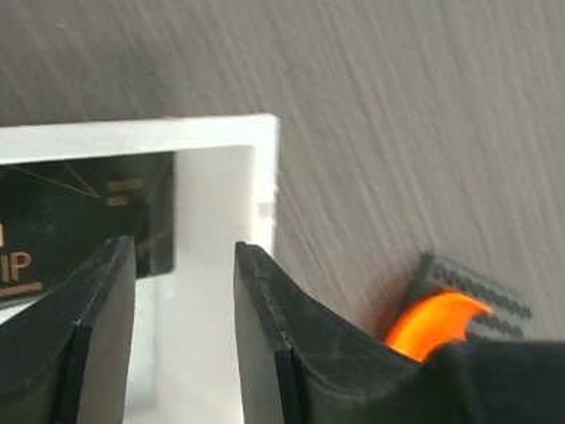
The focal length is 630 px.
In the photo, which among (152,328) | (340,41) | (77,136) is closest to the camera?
(77,136)

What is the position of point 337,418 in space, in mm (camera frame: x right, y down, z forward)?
(4, 16, 51)

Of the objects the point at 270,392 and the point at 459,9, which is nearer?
the point at 270,392

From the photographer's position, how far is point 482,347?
37 millimetres

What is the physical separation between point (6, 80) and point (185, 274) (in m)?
0.109

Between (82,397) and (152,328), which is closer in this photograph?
(82,397)

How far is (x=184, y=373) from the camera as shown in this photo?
0.940 ft

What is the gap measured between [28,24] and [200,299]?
0.438 feet

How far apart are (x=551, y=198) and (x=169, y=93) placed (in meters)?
0.333

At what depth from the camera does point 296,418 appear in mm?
65

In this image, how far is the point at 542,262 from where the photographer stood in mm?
512

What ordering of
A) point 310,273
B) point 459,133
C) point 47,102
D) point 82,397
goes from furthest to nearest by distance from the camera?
point 459,133, point 310,273, point 47,102, point 82,397

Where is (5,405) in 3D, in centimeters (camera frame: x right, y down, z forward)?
(-2.1, 1.5, 4.6)

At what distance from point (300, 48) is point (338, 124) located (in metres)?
0.050

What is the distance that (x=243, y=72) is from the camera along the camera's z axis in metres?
0.307

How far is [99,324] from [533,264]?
0.465m

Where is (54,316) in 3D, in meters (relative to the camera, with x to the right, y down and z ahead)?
(-0.034, 0.016, 0.091)

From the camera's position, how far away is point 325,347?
0.274 feet

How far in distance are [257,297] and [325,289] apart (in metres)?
0.275

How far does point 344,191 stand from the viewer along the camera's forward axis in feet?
1.206

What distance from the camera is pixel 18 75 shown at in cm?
23.9

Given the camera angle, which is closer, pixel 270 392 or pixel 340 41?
pixel 270 392

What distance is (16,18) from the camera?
234 mm
